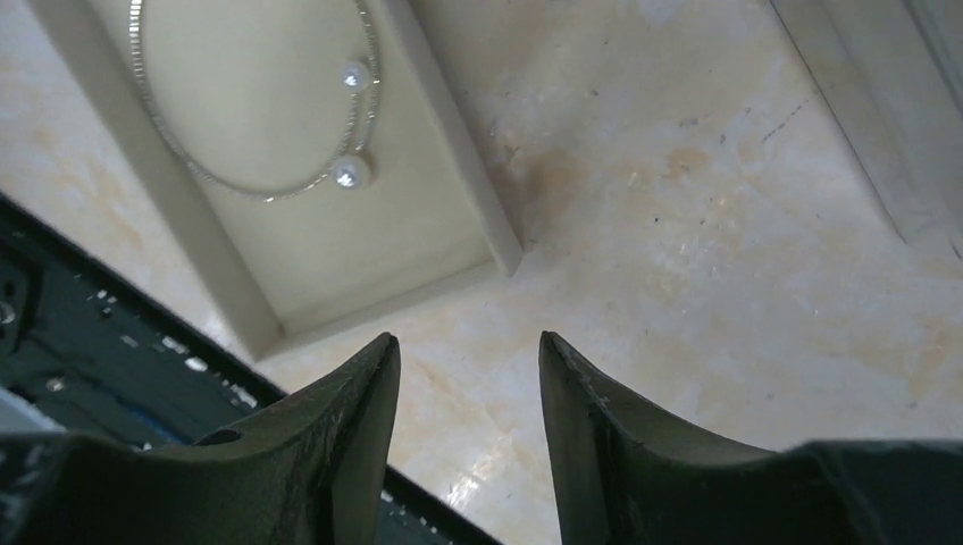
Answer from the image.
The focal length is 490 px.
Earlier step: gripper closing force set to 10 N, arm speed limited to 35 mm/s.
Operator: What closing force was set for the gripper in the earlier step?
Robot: 10 N
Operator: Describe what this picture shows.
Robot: A silver-coloured chain with two pearl-like beads lies in a pale, open box on a cream and brown surface, with a dark gripper in front and another pale object at the upper right.
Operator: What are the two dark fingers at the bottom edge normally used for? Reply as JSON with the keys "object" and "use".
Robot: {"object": "gripper fingers", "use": "grasping and holding things"}
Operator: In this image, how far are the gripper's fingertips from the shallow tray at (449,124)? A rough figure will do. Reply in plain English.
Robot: The shallow tray at (449,124) is 8 cm away.
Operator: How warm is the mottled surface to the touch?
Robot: I can't tell its temperature from a photo.
